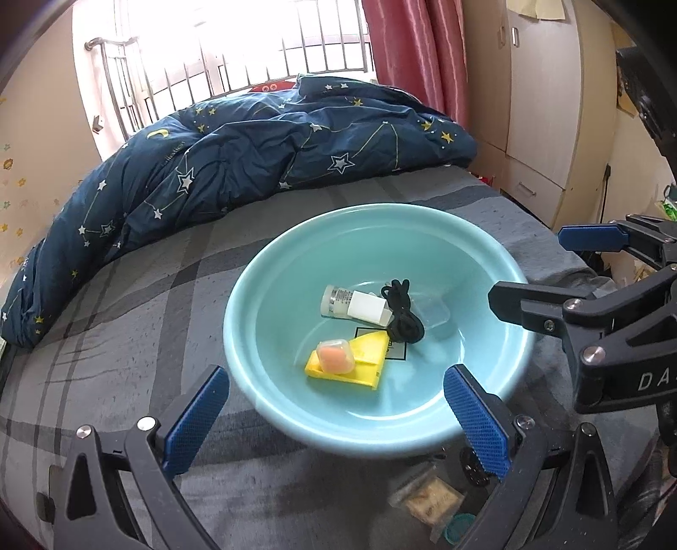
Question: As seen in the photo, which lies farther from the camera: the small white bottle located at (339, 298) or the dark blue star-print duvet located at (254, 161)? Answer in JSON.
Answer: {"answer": "dark blue star-print duvet"}

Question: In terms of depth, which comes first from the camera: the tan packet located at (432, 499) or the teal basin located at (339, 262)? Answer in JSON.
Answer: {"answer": "tan packet"}

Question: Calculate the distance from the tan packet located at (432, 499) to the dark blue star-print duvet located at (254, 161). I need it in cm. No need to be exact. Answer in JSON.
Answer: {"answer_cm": 62}

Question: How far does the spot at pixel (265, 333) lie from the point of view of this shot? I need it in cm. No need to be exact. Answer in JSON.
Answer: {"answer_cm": 24}

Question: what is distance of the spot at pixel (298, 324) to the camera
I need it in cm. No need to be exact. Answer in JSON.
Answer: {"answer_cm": 29}

